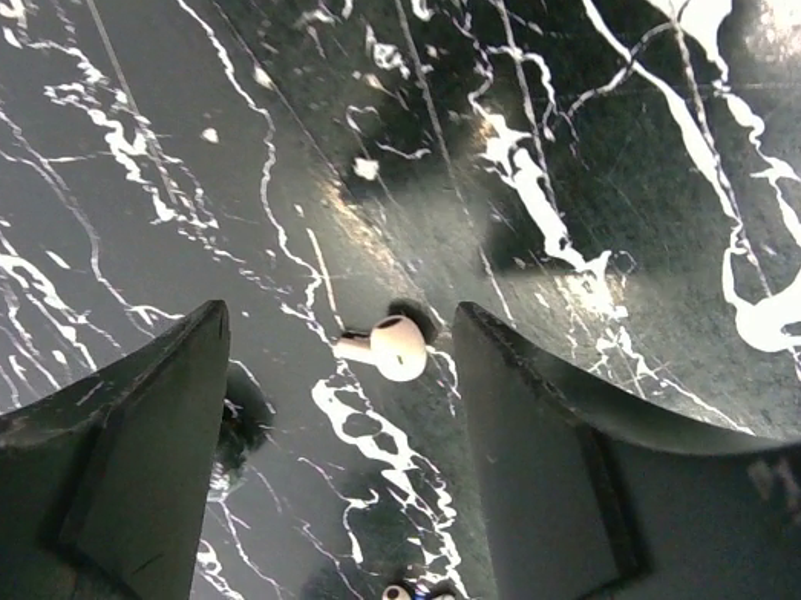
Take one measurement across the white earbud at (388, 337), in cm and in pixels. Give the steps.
Real size ≈ 1.6 cm
Opposite edges: (375, 366), (398, 316)
Size in pixels = sqrt((398 - 375)^2 + (366 - 316)^2) = 55 px
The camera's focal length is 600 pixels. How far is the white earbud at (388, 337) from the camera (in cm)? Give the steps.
Distance = focal length * real size / size in pixels = 600 * 1.6 / 55 = 17.5 cm
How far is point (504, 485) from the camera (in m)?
0.105
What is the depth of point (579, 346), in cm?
15.8
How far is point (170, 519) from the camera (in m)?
0.102
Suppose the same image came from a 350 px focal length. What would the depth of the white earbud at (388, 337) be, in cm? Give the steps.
Distance = focal length * real size / size in pixels = 350 * 1.6 / 55 = 10.2 cm
